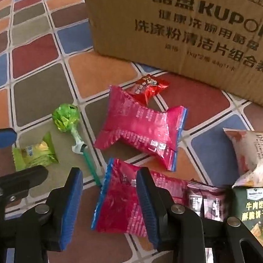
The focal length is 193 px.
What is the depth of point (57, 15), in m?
0.292
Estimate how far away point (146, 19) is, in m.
0.151
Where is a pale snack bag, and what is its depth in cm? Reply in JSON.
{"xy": [254, 156], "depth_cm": 12.0}
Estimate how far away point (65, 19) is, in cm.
28.0
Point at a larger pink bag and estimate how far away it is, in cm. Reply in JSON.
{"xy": [138, 131], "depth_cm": 14.0}
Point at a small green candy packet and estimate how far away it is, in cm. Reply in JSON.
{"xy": [35, 152], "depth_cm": 15.4}
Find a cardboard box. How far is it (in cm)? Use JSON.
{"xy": [200, 24], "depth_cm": 13.0}
